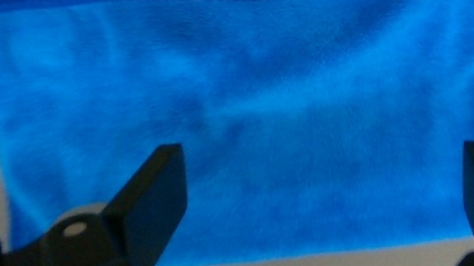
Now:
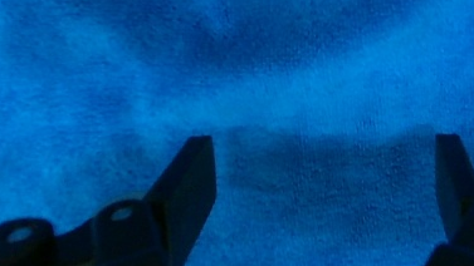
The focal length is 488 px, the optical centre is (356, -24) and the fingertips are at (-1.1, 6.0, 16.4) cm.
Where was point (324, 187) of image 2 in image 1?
[329, 152]
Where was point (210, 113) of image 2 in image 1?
[253, 108]
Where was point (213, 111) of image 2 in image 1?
[255, 106]
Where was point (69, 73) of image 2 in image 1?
[161, 86]
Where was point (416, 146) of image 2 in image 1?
[387, 123]
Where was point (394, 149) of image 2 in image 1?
[373, 126]
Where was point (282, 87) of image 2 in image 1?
[299, 88]
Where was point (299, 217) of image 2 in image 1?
[314, 173]
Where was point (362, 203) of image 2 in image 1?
[354, 162]
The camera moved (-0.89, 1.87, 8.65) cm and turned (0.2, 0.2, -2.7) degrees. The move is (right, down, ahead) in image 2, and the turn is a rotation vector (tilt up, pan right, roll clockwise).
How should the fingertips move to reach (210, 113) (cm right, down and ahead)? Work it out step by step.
Match in image 1: (253, 108)
Lens distortion: small
With the camera's turn undone = (253, 108) rotated by (-0.2, -0.2, 2.7) degrees = (245, 105)
Parallax in x = 245 - 210 = 35 px
Pixels from centre = 245 - 356 = -111 px
Depth = (focal length * move right - pixels from centre * move ahead) / parallax = (488 * (-0.89) - (-111) * 8.65) / 35 = (-434.32 - (-960.15)) / 35 = 525.83 / 35 = 15.0 cm
Right of the camera = (x - centre x) * depth / focal length = (210 - 356) * 15.0 / 488 = -4.5 cm
Down from the camera = (y - centre y) * depth / focal length = (113 - (-24)) * 15.0 / 488 = 4.2 cm
Offset = (right, down, depth) - fingertips = (-4.5, 4.2, 15.0) - (-1.1, 6.0, 16.4) = (-3.4, -1.8, -1.4) cm
If I closed now, would that point be between the fingertips? no
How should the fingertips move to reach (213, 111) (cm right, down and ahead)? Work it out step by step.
Match in image 1: (255, 106)
Lens distortion: small
With the camera's turn undone = (255, 106) rotated by (-0.2, -0.2, 2.7) degrees = (247, 103)
Parallax in x = 247 - 213 = 34 px
Pixels from centre = 247 - 356 = -109 px
Depth = (focal length * move right - pixels from centre * move ahead) / parallax = (488 * (-0.89) - (-109) * 8.65) / 34 = (-434.32 - (-942.85)) / 34 = 508.53 / 34 = 15.0 cm
Right of the camera = (x - centre x) * depth / focal length = (213 - 356) * 15.0 / 488 = -4.4 cm
Down from the camera = (y - centre y) * depth / focal length = (111 - (-24)) * 15.0 / 488 = 4.1 cm
Offset = (right, down, depth) - fingertips = (-4.4, 4.1, 15.0) - (-1.1, 6.0, 16.4) = (-3.3, -1.9, -1.4) cm
If I closed now, would that point be between the fingertips? no
